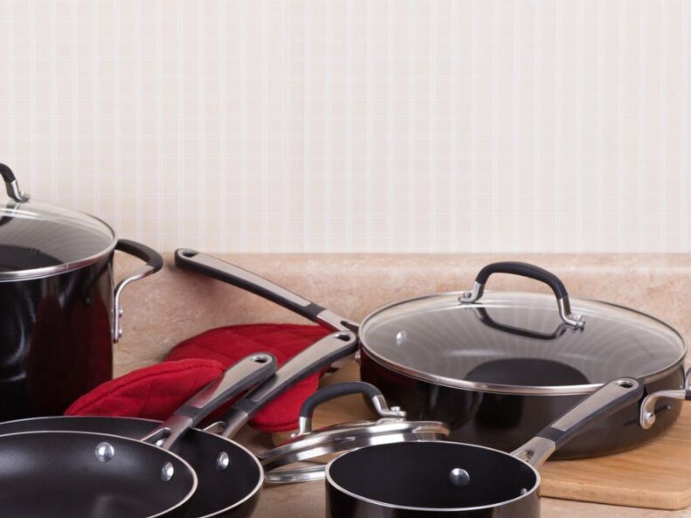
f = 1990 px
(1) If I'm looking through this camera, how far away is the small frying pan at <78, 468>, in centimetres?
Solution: That's 153.3 centimetres.
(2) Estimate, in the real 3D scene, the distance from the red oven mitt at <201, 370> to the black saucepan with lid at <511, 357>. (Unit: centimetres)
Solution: The distance is about 25.5 centimetres.
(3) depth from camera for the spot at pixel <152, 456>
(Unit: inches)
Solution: Depth: 59.6 inches.
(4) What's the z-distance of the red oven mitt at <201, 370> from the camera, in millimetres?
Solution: I'd say 1590 millimetres.
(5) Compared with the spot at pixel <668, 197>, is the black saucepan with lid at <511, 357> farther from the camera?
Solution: no
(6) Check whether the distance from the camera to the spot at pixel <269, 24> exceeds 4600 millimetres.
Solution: no
